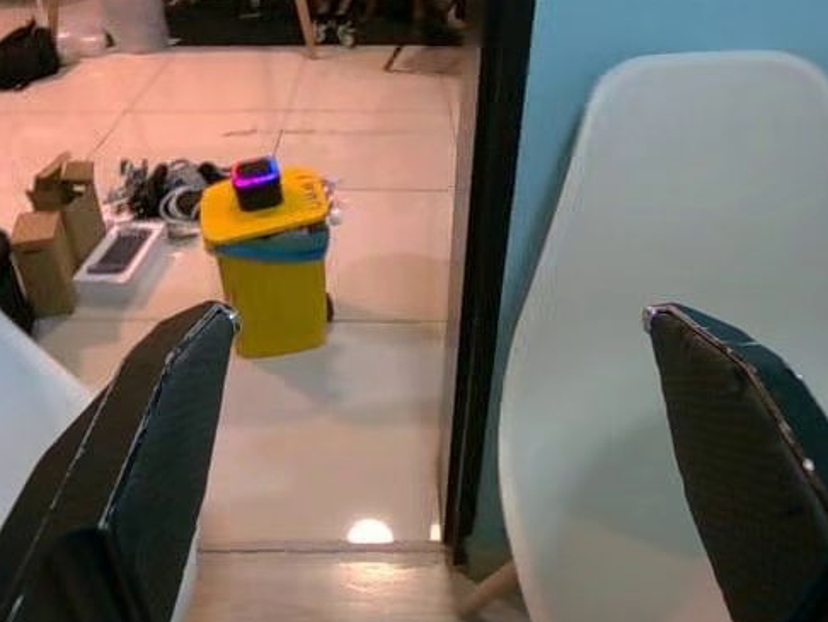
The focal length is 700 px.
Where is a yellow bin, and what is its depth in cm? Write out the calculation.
Location: (270, 251)
Endpoints: (219, 275), (324, 253)
Size in the image = √((324 − 219)² + (275 − 253)²) = 107 px
Actual size ≈ 17.6 cm
Distance = focal length × actual size / size in the image = 700 × 17.6 / 107 = 115.1 cm
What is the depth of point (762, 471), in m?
0.078
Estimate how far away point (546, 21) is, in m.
0.553
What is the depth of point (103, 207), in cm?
164.6
